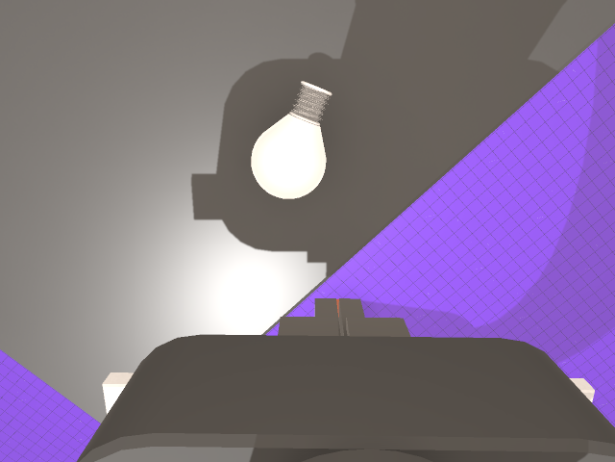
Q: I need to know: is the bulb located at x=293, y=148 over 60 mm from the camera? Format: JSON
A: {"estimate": true}
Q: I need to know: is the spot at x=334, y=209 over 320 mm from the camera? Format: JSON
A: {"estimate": false}
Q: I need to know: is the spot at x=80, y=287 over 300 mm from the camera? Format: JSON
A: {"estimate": false}
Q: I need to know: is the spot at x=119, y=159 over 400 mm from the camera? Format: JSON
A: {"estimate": false}
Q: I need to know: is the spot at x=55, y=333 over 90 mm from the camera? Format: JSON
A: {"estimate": true}
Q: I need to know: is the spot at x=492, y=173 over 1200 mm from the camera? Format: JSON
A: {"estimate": false}
